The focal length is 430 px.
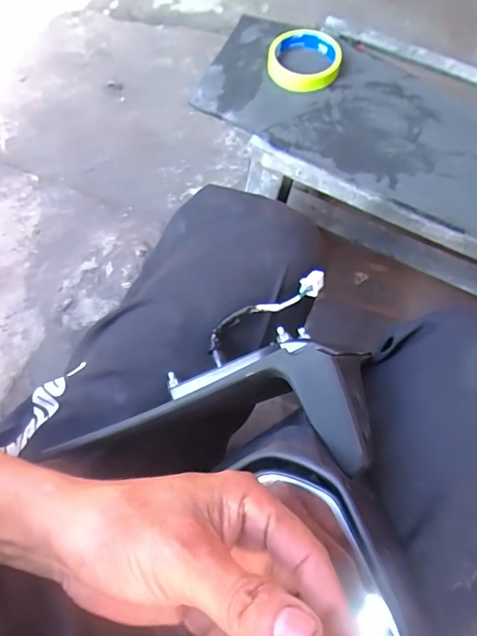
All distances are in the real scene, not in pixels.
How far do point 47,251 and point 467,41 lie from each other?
1106mm

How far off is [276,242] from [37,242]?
639 mm

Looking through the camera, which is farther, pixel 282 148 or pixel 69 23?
pixel 69 23

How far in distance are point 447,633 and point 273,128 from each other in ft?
1.636

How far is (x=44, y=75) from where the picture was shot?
101.6 centimetres

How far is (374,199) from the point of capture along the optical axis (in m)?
0.491

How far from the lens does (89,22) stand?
1.036 metres

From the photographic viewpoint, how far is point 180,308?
37.1 centimetres

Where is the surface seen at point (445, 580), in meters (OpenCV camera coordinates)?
(0.142, 0.180, 0.296)

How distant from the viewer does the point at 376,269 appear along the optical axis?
835mm

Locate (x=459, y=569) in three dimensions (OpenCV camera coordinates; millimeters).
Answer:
(152, 173, 298)

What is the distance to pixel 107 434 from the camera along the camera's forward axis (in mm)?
314

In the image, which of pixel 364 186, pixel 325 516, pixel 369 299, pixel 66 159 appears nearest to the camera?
pixel 325 516

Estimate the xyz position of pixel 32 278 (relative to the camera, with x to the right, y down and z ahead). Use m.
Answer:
(-0.390, -0.075, 0.821)

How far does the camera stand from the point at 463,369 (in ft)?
1.032

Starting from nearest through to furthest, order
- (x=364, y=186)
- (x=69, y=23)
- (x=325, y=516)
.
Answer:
(x=325, y=516), (x=364, y=186), (x=69, y=23)

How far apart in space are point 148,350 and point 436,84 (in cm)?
50.4

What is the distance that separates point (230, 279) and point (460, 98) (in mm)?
417

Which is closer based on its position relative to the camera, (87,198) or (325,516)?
(325,516)

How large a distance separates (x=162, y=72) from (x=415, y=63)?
61.1cm

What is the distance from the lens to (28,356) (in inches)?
30.06

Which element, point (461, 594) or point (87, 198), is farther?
point (87, 198)

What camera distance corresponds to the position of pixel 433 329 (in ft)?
1.147
